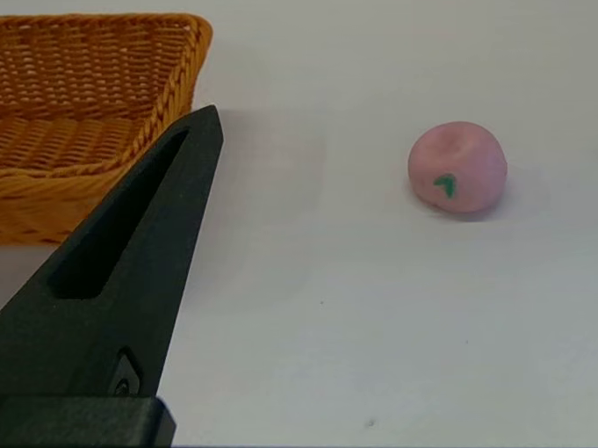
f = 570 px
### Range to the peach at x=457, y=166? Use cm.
34.7 centimetres

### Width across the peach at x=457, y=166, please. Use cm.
6.3 centimetres

